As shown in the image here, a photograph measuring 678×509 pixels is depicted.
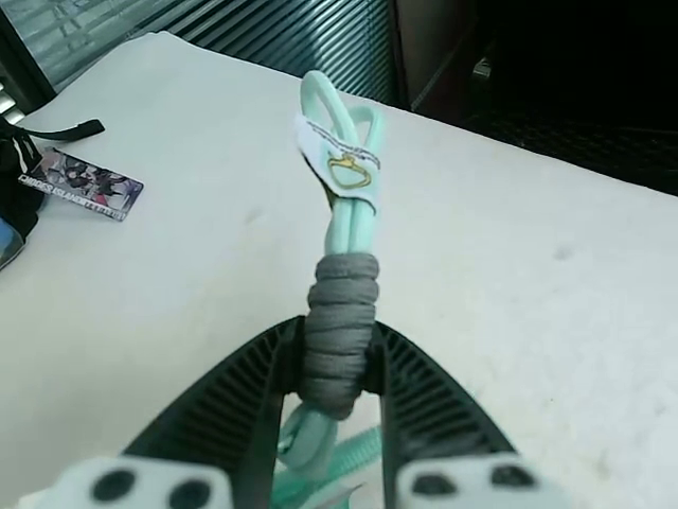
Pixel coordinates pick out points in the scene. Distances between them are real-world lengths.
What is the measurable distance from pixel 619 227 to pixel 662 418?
15.4 cm

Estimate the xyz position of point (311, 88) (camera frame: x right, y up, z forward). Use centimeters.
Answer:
(-1.3, 5.8, 16.7)

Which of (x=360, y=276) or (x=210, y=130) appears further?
(x=210, y=130)

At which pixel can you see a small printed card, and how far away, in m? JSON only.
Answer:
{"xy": [86, 182], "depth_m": 0.450}

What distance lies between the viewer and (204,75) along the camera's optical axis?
0.564 meters

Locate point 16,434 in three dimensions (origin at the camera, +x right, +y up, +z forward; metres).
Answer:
(-0.238, -0.129, 0.342)

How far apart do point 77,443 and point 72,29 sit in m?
0.548

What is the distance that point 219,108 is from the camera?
1.737 feet

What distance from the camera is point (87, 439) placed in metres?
0.337

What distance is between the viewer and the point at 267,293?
39.5 centimetres

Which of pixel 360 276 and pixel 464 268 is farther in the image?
pixel 464 268

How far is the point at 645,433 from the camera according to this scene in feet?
1.031

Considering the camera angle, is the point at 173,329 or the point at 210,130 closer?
the point at 173,329

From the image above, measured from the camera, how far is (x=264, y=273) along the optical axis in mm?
406

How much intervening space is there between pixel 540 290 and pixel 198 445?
341mm

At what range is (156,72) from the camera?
1.894ft

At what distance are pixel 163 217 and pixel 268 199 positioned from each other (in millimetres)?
99

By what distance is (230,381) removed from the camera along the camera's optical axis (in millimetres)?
105
